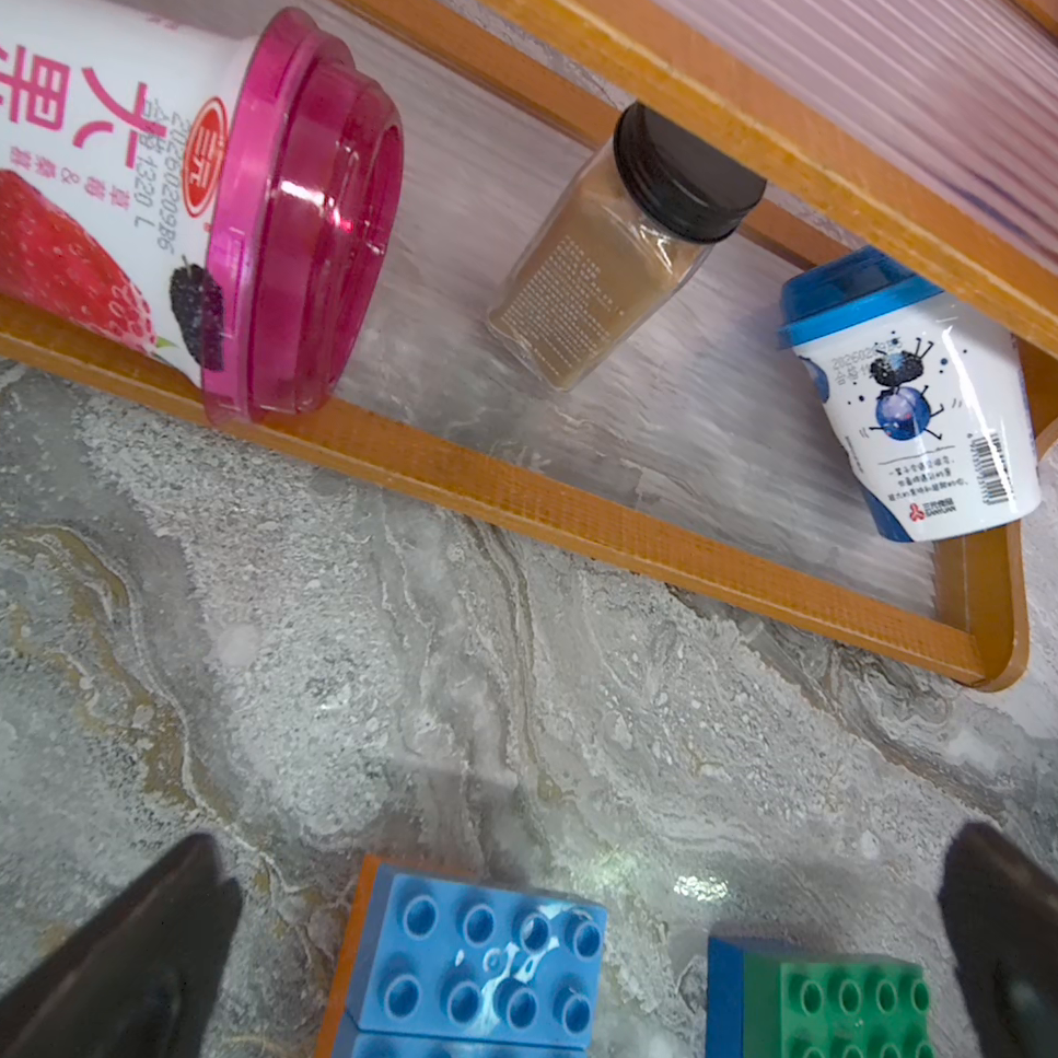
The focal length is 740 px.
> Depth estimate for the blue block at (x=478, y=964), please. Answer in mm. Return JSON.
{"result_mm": 190}
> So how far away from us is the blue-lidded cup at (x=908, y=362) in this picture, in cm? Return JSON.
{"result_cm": 28.7}
